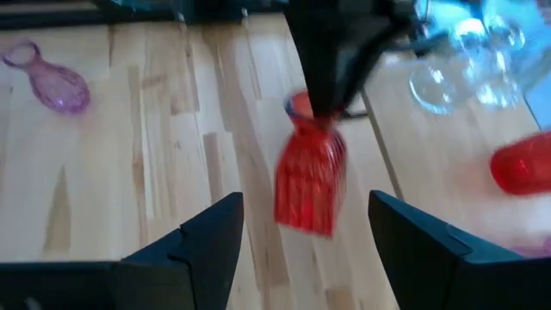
Would the small red vase located at (x=311, y=177) have to shift left in the image to move horizontally toward the slimmer pink vase located at (x=60, y=89)?
yes
With zero at the image's left edge, would a horizontal ruler reading at the small red vase located at (x=311, y=177) exceed one at the slimmer pink vase located at (x=60, y=89)?
yes
